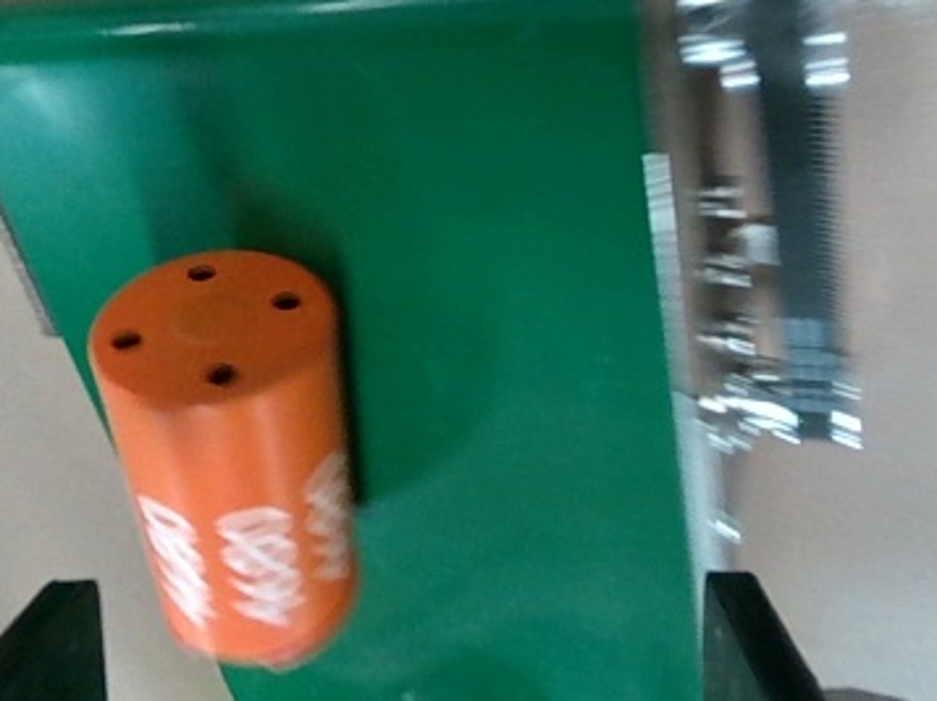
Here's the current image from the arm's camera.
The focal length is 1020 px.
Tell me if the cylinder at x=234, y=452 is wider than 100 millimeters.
No.

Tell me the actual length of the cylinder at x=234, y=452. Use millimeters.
~85 millimeters.

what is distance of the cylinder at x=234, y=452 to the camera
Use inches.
~7.2 inches.

